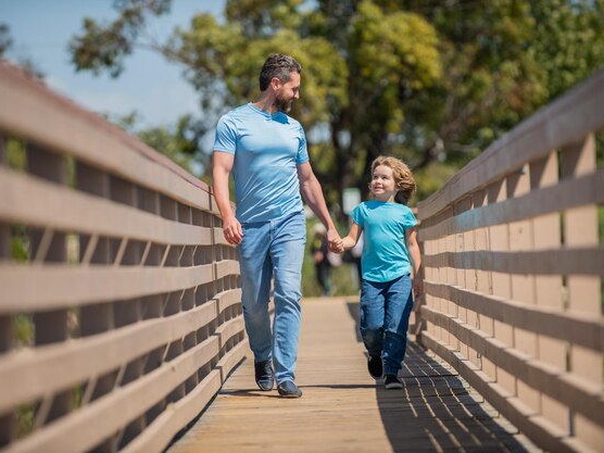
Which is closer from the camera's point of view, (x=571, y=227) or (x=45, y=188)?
(x=45, y=188)

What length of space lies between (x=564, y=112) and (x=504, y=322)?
10.3 feet

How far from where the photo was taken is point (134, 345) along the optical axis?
32.9 feet

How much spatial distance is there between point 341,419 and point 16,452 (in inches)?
280

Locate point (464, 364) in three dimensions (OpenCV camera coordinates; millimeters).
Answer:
(1011, 859, 16514)

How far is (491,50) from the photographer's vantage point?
7630 cm

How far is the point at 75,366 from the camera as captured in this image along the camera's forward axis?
319 inches

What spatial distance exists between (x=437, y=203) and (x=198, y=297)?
4.61 metres

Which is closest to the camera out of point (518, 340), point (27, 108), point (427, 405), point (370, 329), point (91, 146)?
point (27, 108)

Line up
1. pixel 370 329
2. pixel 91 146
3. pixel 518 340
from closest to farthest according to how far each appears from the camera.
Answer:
pixel 91 146
pixel 518 340
pixel 370 329

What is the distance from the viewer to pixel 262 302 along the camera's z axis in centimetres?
1648

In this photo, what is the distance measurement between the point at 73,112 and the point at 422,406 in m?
6.86

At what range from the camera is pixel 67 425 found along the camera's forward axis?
25.8 feet

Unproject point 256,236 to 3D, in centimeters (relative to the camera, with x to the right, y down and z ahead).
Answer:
(-27, 6, 1609)

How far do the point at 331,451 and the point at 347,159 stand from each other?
65934 millimetres

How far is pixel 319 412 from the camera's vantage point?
14.7 m

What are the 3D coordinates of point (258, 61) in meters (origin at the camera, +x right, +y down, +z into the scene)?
(-1.12, -4.20, 67.44)

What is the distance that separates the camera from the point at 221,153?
1600 centimetres

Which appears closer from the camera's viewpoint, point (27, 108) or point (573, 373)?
point (27, 108)

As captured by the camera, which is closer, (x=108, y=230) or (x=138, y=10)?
(x=108, y=230)

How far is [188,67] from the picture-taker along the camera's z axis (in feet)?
237

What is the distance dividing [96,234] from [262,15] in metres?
63.3

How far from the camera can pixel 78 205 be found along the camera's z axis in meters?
8.23
